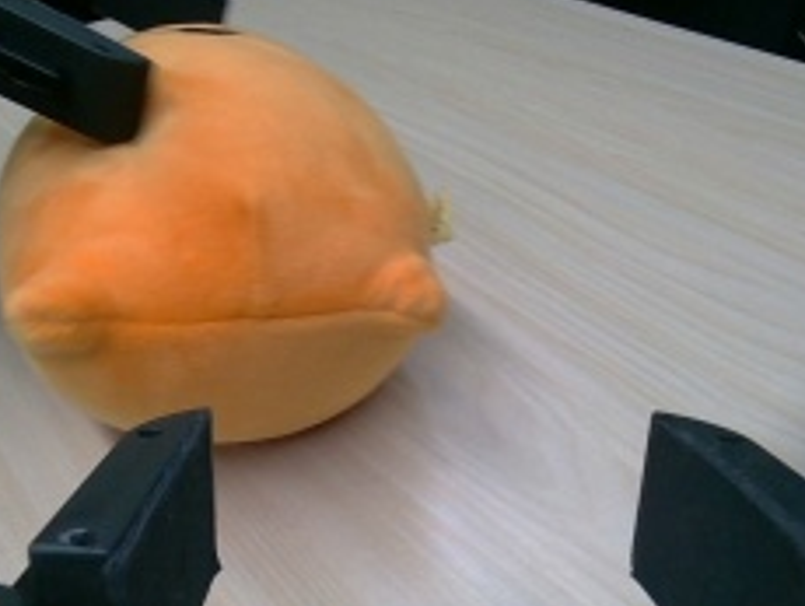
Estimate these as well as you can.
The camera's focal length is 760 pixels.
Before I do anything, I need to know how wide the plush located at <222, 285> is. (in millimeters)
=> 115 mm
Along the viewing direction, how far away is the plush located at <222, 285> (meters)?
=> 0.186 m
